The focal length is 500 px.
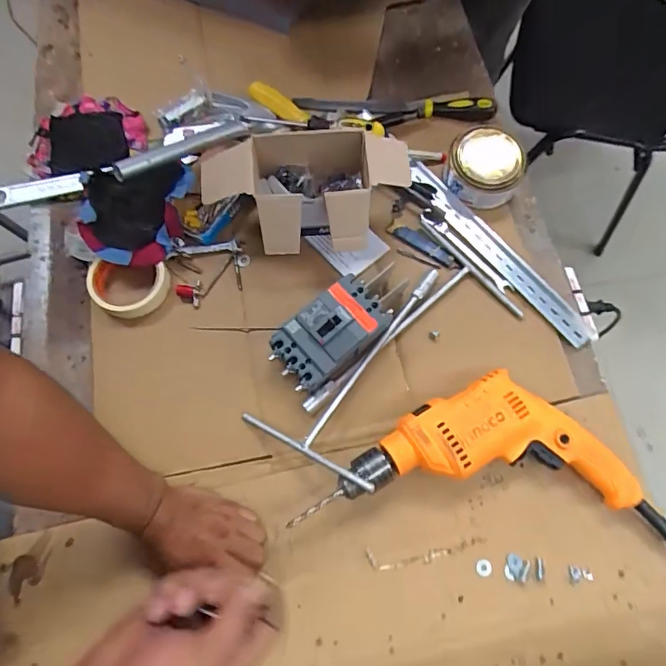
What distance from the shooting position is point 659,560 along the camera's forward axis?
53.5 cm

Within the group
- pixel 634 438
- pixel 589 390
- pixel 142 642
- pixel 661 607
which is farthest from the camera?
pixel 634 438

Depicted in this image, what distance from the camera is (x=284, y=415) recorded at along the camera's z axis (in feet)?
1.962

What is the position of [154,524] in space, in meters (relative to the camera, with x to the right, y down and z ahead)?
(-0.176, 0.189, 0.495)

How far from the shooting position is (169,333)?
0.636 meters

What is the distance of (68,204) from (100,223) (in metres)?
0.126

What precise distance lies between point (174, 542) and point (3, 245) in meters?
1.145

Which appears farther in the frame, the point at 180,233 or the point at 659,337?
the point at 659,337

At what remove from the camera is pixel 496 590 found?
1.727 feet

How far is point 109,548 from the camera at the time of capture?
559 mm

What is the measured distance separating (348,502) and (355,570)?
0.231 feet

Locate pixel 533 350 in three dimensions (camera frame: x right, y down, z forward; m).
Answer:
(0.248, 0.022, 0.620)

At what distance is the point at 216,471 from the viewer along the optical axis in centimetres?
57.9

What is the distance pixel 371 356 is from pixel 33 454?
1.201 feet

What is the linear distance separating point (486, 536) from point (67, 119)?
83.3cm

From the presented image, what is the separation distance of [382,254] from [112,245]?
0.341 meters

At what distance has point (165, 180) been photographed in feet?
2.216

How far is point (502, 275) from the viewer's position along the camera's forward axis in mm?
657

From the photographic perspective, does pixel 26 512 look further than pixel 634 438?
No

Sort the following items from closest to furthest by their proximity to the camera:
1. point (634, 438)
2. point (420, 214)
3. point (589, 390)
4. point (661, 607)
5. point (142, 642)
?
point (142, 642) → point (661, 607) → point (589, 390) → point (420, 214) → point (634, 438)

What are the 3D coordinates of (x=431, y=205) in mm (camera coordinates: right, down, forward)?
(136, -177, 693)

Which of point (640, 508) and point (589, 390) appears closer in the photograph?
point (640, 508)

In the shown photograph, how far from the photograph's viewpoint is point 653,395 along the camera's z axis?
4.246ft
